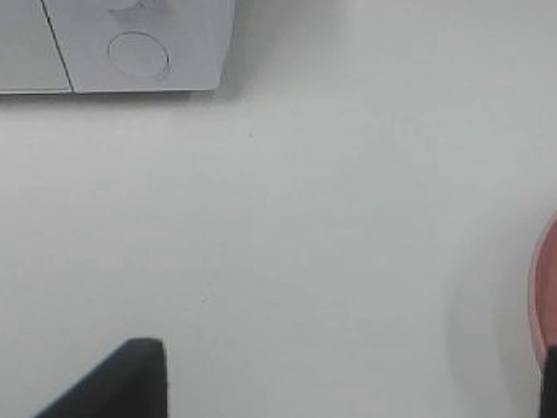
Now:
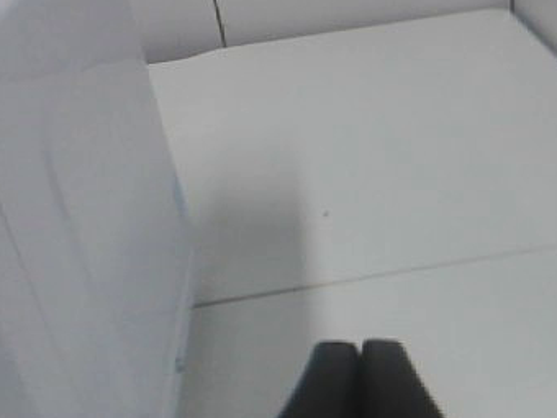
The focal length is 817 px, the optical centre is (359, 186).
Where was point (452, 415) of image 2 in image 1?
[434, 11]
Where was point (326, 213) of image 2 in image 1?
out of view
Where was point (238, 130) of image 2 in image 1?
out of view
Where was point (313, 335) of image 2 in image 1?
out of view
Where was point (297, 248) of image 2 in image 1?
out of view
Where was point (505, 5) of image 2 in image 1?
out of view
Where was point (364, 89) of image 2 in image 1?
out of view
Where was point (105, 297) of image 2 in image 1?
out of view
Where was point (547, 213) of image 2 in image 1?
out of view
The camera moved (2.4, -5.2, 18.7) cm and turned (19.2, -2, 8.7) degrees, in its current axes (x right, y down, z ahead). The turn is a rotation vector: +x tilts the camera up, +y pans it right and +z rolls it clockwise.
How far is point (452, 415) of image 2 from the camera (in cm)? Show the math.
Match in image 1: (434, 11)
Lens distortion: small
Corrected for the turn = (434, 11) rotated by (-19.2, 2, -8.7) degrees = (455, 275)
Disparity in y = 275 − 415 = -140 px
Pixels from centre = 275 − 186 = 89 px
Depth = (focal length × move down − pixels from centre × move ahead) ÷ disparity = (817 × (-5.2) − 89 × 18.7) ÷ (-140) = (-4248.4 − 1664.3) ÷ (-140) = -5912.7 ÷ (-140) = 42.2 cm
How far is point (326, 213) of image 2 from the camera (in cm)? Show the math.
Match in image 1: out of view, so can't triangulate
Depth ≈ 63.1 cm
